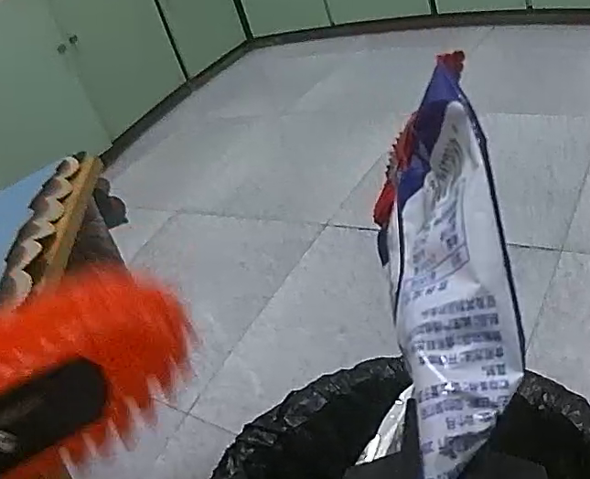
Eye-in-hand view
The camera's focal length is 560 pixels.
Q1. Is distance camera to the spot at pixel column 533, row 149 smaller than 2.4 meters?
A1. Yes.

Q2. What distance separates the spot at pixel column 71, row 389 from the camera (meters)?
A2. ~0.138 meters.

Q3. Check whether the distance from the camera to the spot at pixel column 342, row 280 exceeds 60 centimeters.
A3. Yes.

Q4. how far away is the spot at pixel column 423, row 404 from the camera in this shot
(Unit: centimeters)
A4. ~9.3 centimeters.

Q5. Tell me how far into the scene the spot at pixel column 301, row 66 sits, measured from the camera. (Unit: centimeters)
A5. ~212.0 centimeters.

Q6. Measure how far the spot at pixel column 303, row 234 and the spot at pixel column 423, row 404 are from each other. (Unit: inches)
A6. ~43.8 inches.

